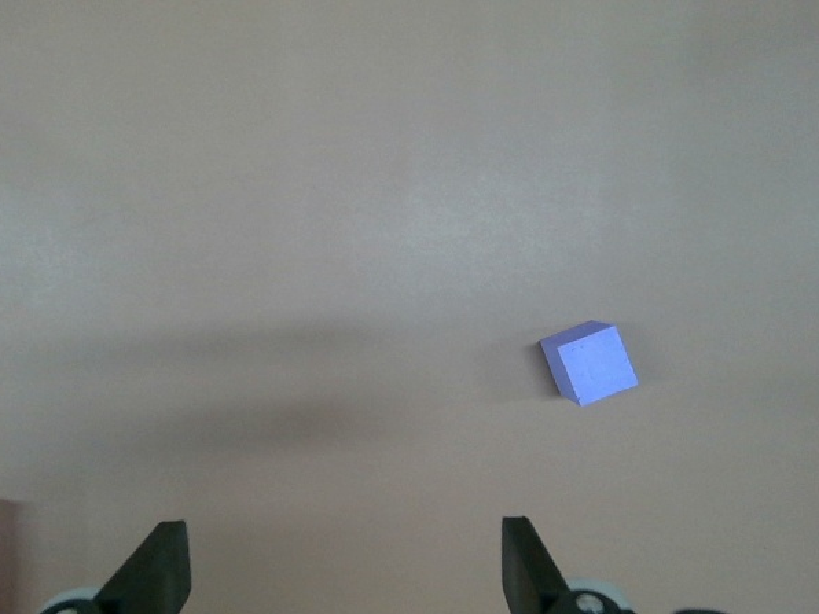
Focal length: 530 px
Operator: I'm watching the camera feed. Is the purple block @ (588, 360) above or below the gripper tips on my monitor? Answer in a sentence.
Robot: In the photo, the purple block @ (588, 360) is above the gripper tips.
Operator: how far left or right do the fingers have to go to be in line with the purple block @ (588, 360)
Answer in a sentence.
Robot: The side-to-side move that centers the gripper on the purple block @ (588, 360) is 20.5 centimetres to the right.
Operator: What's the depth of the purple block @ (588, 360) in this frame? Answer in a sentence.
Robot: From the lens, the purple block @ (588, 360) is about 49.3 centimetres away.
